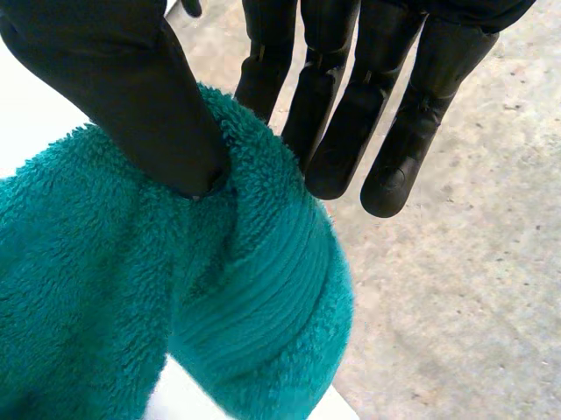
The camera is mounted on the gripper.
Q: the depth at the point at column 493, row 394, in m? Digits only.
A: 0.548
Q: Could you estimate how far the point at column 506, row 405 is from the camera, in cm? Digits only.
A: 54.0
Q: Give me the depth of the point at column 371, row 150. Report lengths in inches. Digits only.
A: 25.8
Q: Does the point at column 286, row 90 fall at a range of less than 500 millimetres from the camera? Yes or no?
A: No
